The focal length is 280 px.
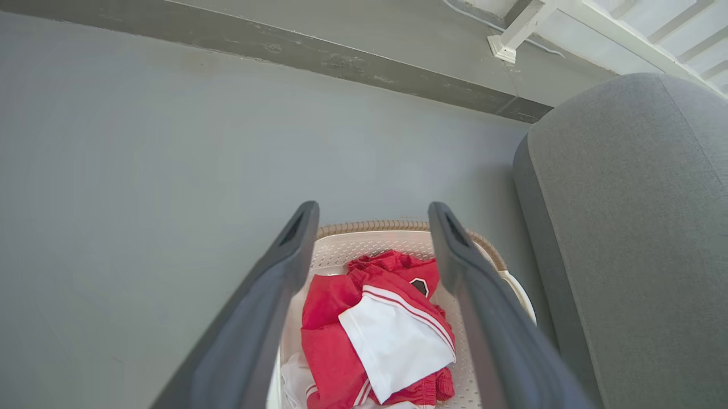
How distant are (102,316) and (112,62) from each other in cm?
36.7

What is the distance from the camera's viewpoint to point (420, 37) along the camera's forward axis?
597 mm

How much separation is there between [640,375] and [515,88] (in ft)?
1.95

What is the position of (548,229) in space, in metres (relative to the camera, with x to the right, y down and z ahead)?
(0.327, 0.058, 0.483)

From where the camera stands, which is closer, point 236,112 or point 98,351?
point 98,351

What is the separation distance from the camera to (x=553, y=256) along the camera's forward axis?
47.2 centimetres

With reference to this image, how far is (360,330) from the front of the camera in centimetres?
33.3

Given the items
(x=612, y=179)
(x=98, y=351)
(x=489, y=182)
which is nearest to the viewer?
(x=98, y=351)

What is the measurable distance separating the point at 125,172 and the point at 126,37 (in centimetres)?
24.4

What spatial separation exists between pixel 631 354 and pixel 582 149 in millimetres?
300

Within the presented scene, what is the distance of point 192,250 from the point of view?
1.172 feet

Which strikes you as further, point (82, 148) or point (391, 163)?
point (391, 163)

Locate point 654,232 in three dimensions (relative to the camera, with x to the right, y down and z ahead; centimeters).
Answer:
(37.9, 4.7, 34.2)

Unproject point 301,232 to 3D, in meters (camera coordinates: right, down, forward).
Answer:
(-0.020, 0.012, 0.093)

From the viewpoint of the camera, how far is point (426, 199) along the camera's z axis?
0.53 metres

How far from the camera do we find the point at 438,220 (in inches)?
3.81

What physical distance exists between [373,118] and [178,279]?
1.380 feet

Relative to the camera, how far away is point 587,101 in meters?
0.45

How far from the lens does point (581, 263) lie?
42.1cm

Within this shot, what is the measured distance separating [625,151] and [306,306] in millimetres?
492

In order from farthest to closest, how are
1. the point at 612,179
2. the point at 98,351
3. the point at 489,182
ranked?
1. the point at 489,182
2. the point at 612,179
3. the point at 98,351

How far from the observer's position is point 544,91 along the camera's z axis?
715 millimetres

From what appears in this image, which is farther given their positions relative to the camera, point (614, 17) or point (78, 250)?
point (614, 17)
